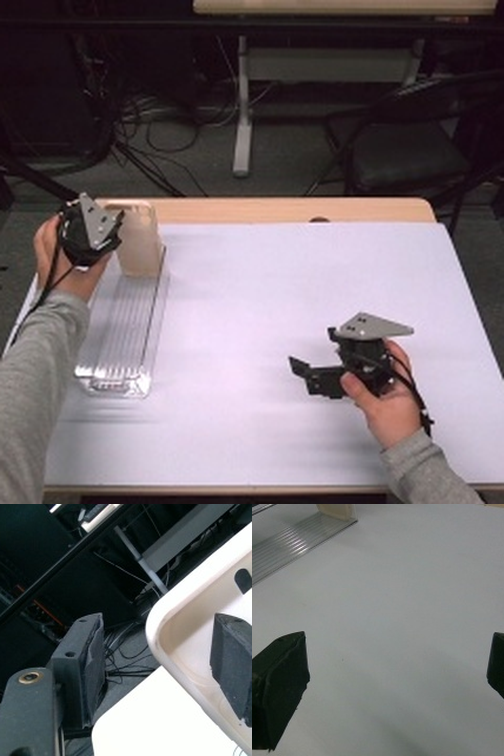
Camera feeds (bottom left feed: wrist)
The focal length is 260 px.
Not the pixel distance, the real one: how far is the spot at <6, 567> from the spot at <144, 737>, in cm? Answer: About 150.0 cm
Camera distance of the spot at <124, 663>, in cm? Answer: About 159.9 cm
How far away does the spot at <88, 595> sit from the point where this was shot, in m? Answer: About 1.602 m
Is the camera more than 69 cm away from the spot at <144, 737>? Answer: No
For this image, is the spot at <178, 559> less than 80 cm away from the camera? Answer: No
